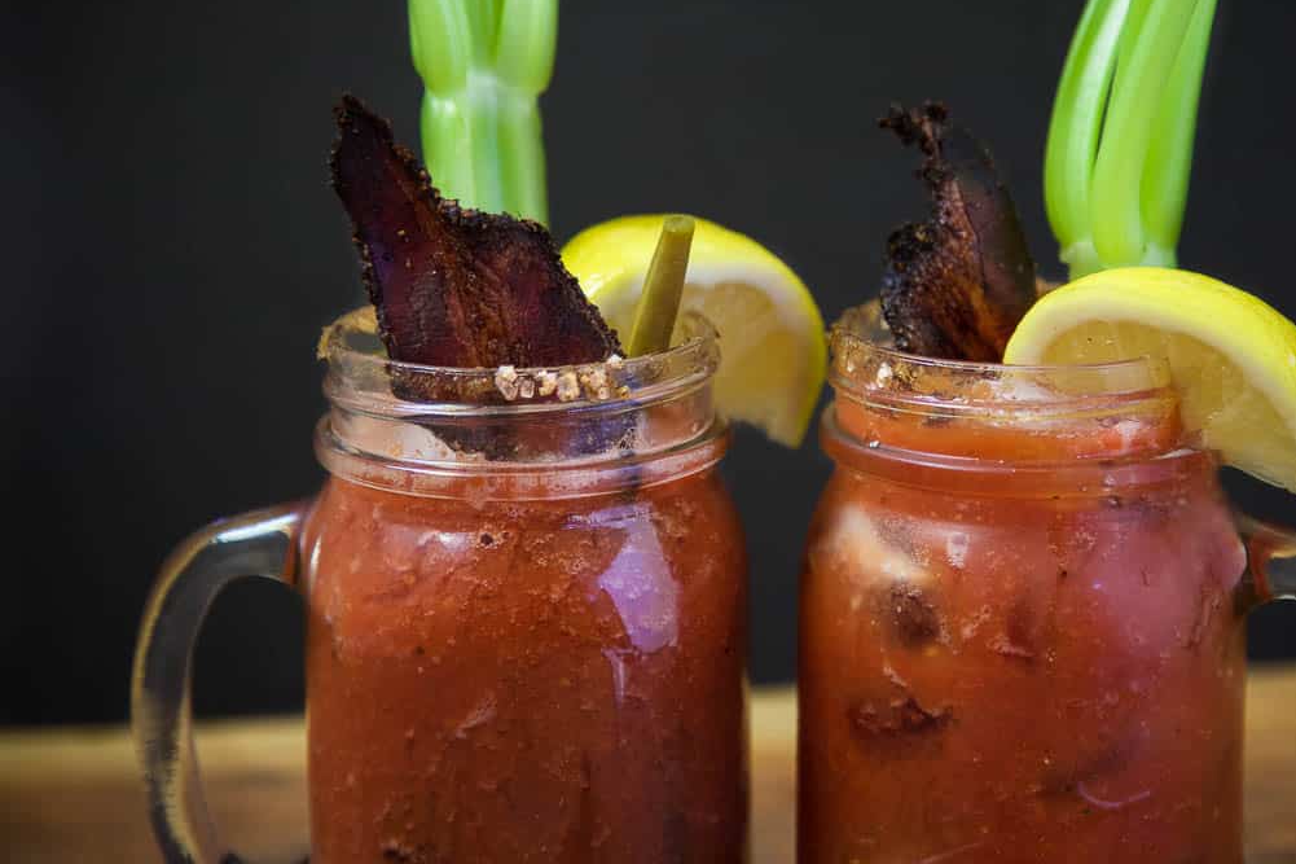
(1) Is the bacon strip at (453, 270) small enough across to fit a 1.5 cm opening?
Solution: nope
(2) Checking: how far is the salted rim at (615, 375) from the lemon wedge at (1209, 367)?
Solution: 10.3 cm
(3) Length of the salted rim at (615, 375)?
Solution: 6.8 cm
